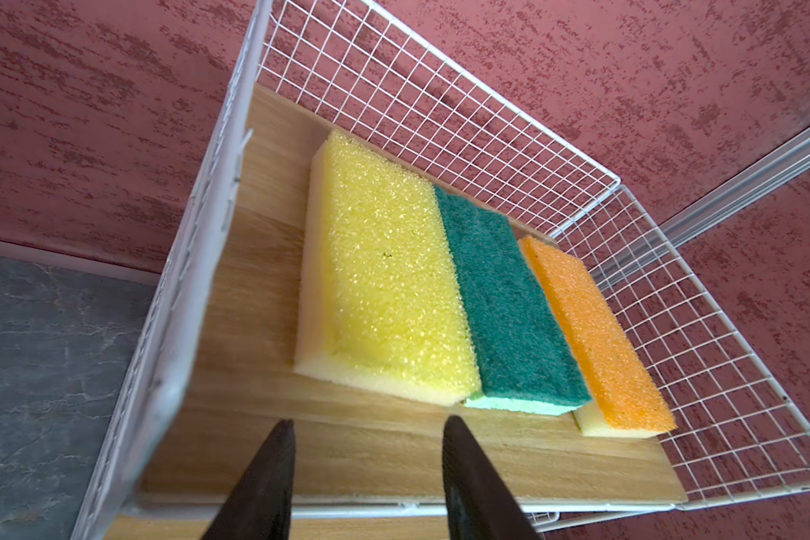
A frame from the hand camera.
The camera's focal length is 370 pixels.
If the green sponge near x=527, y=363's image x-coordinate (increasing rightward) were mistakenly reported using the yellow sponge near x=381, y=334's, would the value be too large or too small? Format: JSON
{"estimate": "too small"}
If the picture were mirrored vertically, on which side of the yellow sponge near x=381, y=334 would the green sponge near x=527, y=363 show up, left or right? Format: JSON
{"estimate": "right"}
